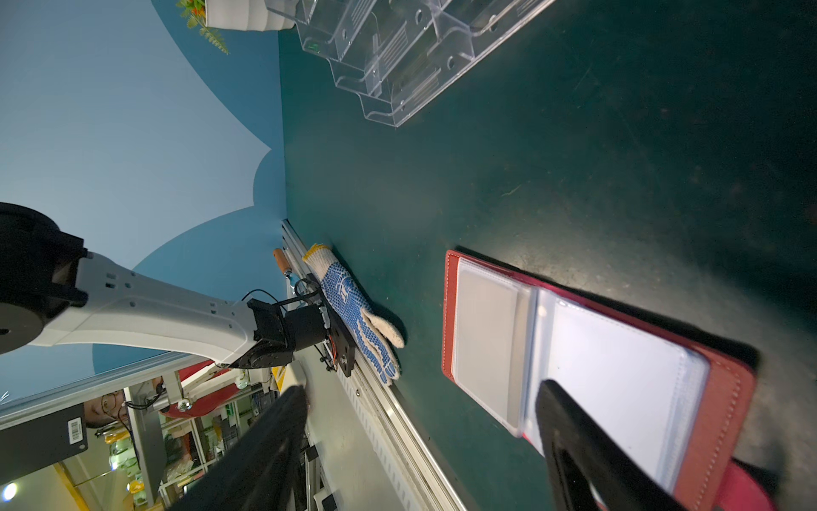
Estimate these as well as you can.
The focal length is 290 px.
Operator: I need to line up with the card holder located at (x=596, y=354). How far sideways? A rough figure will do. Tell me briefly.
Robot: 9 centimetres to the right.
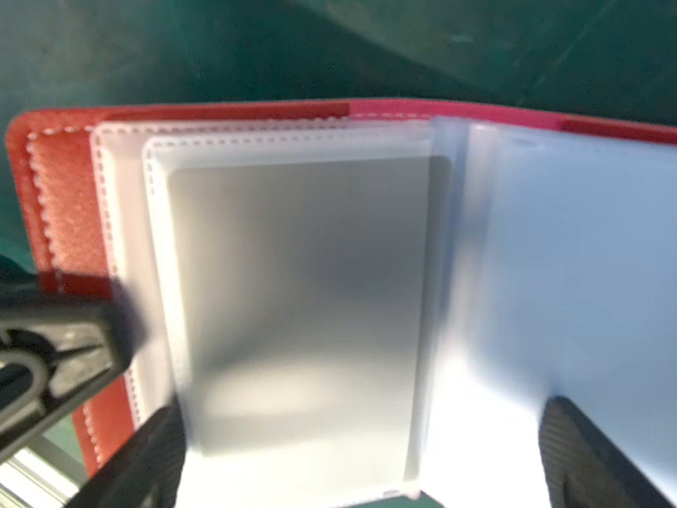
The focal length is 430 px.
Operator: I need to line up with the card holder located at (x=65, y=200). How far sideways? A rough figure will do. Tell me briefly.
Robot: 6 centimetres to the left.
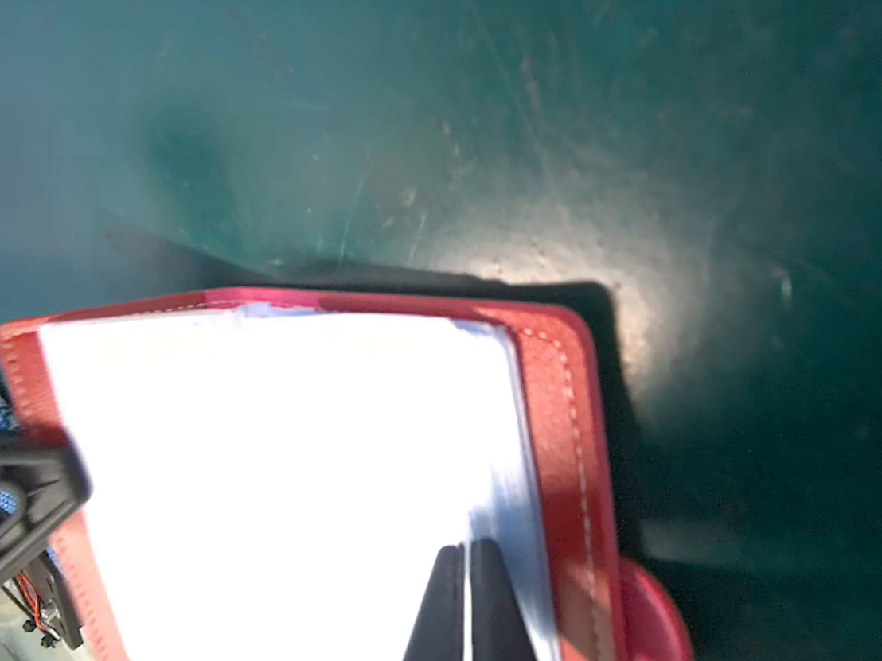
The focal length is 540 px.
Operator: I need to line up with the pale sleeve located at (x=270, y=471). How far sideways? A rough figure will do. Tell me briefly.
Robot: 5 centimetres to the left.
